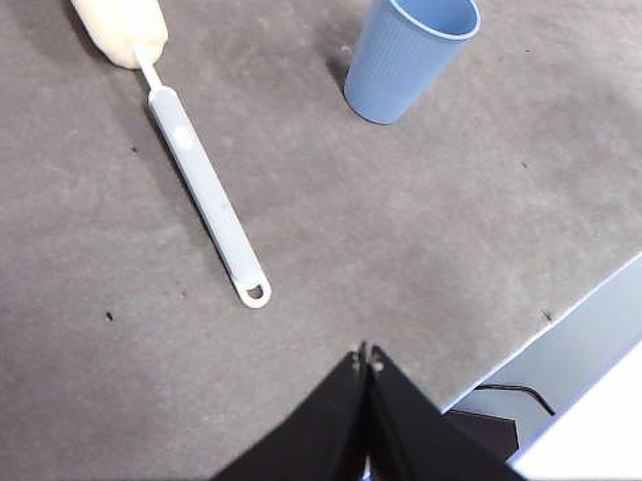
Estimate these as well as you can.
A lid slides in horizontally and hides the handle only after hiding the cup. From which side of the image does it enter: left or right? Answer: right
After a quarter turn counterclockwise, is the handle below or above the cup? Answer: below
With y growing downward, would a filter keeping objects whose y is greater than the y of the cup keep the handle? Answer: yes
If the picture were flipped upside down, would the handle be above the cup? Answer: yes
